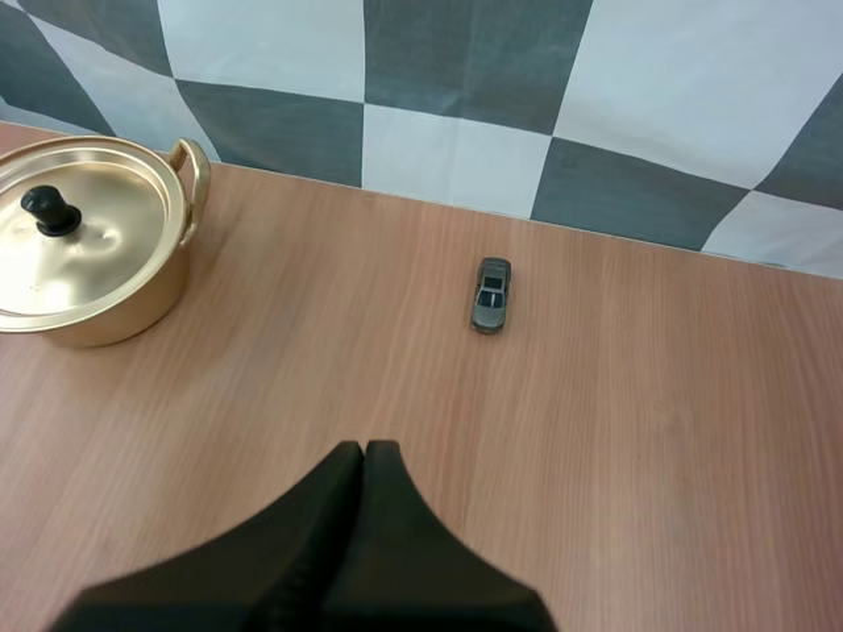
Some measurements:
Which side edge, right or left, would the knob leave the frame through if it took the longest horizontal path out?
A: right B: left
A
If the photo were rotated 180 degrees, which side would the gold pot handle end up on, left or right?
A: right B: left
A
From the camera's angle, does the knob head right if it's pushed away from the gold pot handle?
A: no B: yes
A
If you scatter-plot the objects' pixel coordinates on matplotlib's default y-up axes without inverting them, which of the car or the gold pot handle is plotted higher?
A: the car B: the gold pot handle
A
